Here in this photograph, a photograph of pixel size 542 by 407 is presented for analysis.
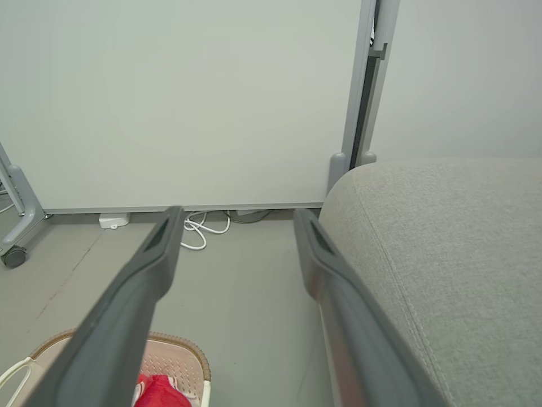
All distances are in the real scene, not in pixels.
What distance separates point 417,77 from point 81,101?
31.96 inches

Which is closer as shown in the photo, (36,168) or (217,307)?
(217,307)

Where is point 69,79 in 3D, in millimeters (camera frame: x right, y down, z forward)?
(-486, -302, 605)

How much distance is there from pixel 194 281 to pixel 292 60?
1.908 ft

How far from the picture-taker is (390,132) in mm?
733

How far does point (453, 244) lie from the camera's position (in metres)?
0.293

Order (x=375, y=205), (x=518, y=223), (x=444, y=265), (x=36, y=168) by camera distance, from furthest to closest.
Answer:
1. (x=36, y=168)
2. (x=375, y=205)
3. (x=518, y=223)
4. (x=444, y=265)

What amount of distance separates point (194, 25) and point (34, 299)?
76.6 centimetres

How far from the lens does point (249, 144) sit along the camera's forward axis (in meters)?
0.730

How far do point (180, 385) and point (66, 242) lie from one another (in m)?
0.639

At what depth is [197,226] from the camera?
0.868 m

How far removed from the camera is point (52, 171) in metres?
0.743

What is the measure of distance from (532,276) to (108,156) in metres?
0.854

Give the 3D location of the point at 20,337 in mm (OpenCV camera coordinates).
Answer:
(-558, 302, 540)

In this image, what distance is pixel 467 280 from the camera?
25.7 cm

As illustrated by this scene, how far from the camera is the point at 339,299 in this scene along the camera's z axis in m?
0.071

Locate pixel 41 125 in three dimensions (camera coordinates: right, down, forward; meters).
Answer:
(-0.615, -0.211, 0.663)

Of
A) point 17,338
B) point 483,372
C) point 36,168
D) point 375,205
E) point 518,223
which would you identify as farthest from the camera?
point 36,168

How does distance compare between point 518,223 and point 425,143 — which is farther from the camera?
point 425,143

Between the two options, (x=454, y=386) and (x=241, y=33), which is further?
(x=241, y=33)

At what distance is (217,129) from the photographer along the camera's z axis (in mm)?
701

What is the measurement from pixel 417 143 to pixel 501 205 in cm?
46.2

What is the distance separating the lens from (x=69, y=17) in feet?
1.756
